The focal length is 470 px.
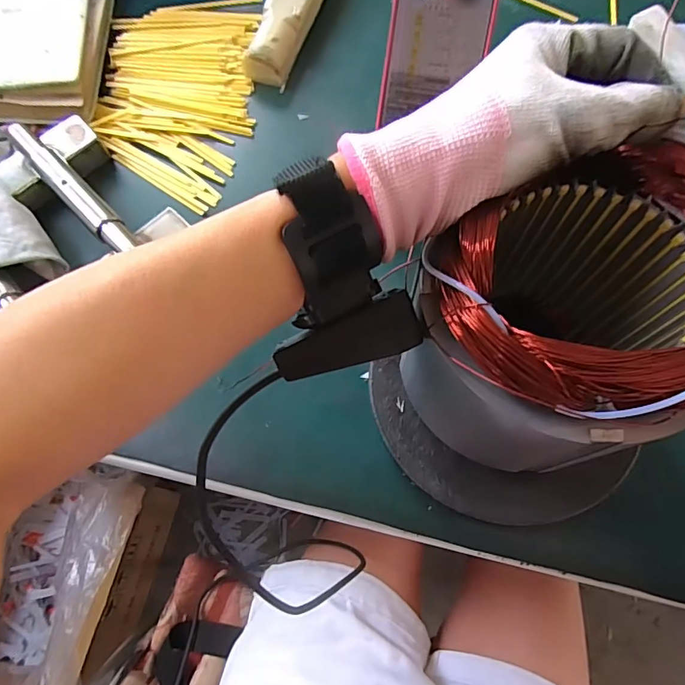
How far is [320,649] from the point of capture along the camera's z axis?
1.392ft

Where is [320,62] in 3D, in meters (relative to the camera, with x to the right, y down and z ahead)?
(-0.021, -0.270, 0.491)

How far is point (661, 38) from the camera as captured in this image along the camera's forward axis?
1.572ft

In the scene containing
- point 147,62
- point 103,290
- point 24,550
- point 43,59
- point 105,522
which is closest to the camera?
point 103,290

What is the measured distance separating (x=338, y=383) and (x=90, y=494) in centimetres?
48.4

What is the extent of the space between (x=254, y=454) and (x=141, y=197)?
258 millimetres

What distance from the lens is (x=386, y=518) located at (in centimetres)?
32.8

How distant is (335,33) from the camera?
1.648 ft

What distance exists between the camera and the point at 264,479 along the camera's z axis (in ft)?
1.124

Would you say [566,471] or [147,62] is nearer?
[566,471]

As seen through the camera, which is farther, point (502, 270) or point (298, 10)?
point (298, 10)

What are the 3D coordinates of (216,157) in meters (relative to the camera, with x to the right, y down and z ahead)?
(-0.116, -0.166, 0.451)

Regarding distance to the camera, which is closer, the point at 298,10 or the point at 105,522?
the point at 298,10

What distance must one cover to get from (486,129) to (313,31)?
1.292 feet

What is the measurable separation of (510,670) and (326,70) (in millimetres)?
607

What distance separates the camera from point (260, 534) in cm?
98.4

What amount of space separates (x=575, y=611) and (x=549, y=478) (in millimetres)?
267

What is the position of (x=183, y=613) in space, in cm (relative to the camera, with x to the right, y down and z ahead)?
(-17.9, 30.7, 50.0)

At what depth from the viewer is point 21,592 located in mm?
771

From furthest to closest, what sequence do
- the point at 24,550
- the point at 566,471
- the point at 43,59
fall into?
the point at 24,550, the point at 43,59, the point at 566,471

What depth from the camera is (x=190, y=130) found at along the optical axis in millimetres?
459

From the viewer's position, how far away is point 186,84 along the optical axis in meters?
0.477

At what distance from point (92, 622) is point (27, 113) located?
575mm
